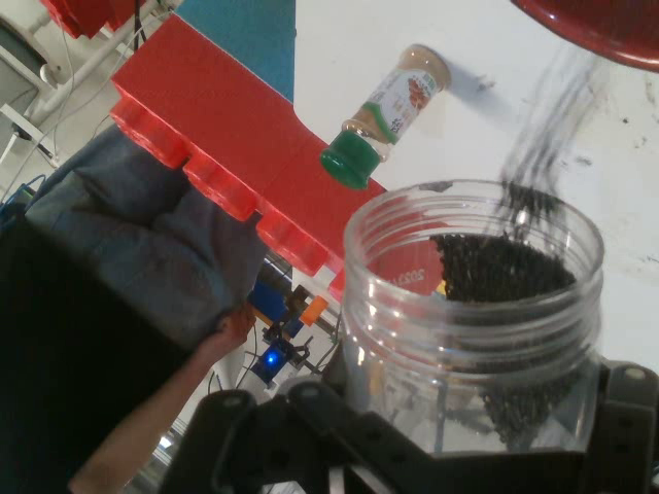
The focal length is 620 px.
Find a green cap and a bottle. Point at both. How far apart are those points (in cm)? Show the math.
Green cap: at (351, 160), depth ≈ 39.3 cm
Bottle: at (367, 138), depth ≈ 39.8 cm
Offset across the image ≈ 1.8 cm
Depth offset = 39.8 - 39.3 = 0.5 cm
Total distance = sqrt(offset across the image^2 + depth offset^2) = sqrt(1.8^2 + 0.5^2) = 1.9 cm
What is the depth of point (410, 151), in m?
0.564
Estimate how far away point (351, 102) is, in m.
0.562
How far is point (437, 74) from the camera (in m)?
0.410
